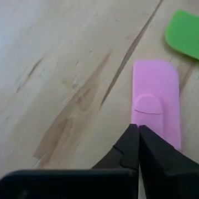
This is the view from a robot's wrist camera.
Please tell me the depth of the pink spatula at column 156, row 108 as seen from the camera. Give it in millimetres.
109 mm.

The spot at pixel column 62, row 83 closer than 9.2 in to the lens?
Yes.

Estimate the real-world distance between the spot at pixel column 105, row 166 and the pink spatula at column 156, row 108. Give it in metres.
0.061 m.

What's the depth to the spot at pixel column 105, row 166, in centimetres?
6.0 cm.

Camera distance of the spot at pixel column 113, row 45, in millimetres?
126 mm.

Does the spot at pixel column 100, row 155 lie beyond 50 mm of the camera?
Yes.

